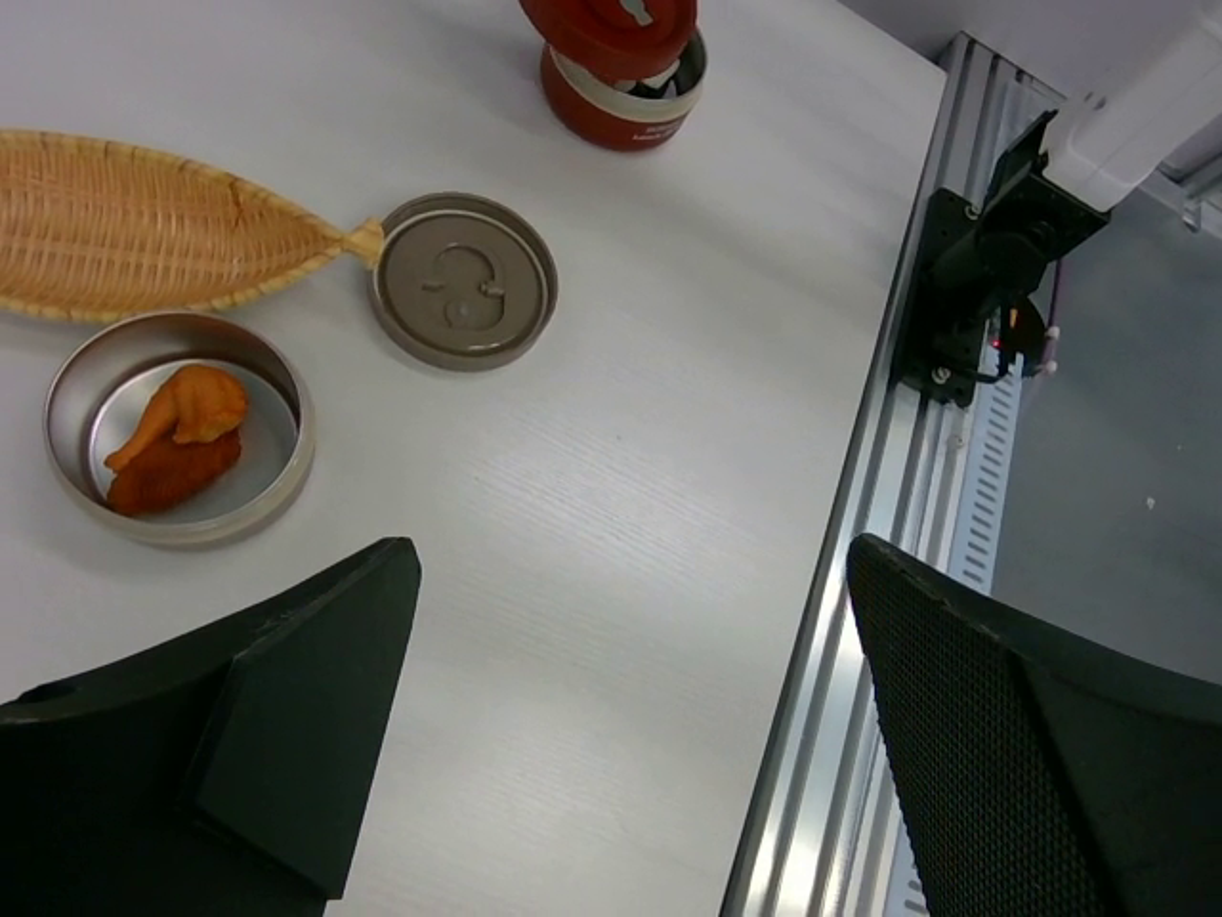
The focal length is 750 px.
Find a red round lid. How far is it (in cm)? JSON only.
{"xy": [625, 39], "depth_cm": 46.0}
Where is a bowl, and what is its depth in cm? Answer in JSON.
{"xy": [107, 381], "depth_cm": 37.3}
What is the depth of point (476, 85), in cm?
52.6
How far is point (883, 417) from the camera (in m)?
0.555
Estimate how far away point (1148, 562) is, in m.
0.596
